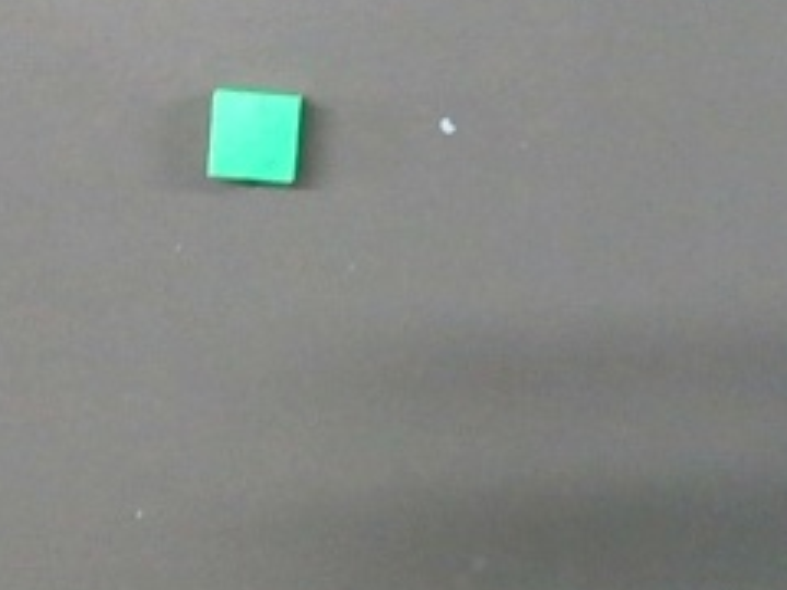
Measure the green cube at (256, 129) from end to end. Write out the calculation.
Real span ≈ 3.9 cm
Endpoints: (253, 186), (259, 91)
Apparent span = sqrt((259 - 253)^2 + (186 - 91)^2) = 95 px
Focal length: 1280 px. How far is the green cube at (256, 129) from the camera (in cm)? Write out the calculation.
Depth = focal length * real span / apparent span = 1280 * 3.9 / 95 = 52.5 cm
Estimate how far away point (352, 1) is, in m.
0.541
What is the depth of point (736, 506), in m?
0.587
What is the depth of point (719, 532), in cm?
59.0
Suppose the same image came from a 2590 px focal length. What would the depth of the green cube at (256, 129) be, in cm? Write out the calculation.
Depth = focal length * real span / apparent span = 2590 * 3.9 / 95 = 106.3 cm
